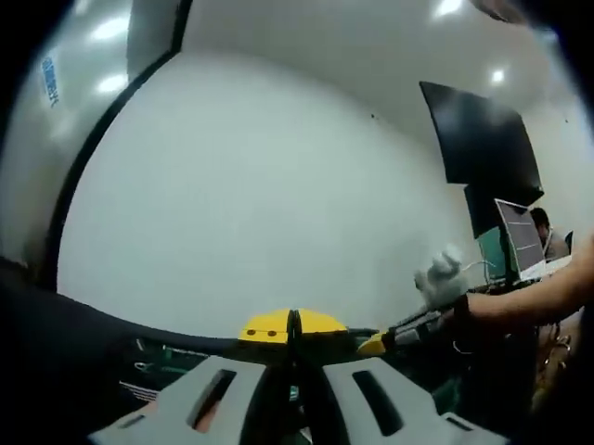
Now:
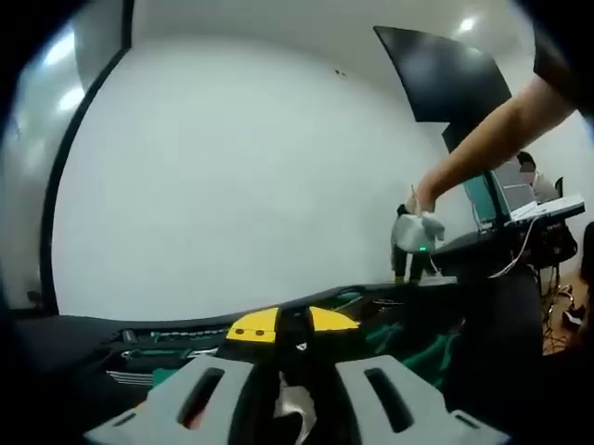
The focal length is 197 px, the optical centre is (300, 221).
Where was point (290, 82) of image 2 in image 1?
[328, 121]
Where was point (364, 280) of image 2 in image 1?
[374, 325]
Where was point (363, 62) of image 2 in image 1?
[397, 108]
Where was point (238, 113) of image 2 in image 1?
[277, 144]
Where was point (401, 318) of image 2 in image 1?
[412, 362]
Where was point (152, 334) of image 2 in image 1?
[163, 347]
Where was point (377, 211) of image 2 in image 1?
[393, 261]
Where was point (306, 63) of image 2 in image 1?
[345, 103]
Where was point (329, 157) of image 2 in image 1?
[356, 202]
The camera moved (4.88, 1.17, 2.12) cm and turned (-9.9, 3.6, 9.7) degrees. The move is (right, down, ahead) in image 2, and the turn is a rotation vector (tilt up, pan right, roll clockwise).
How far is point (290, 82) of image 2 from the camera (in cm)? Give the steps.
In image 1: (328, 121)
Lens distortion: too large to triangulate
Depth by eye ~ 97.5 cm
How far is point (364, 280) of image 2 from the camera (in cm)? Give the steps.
In image 1: (374, 325)
Lens distortion: too large to triangulate
Depth by eye ~ 84.0 cm
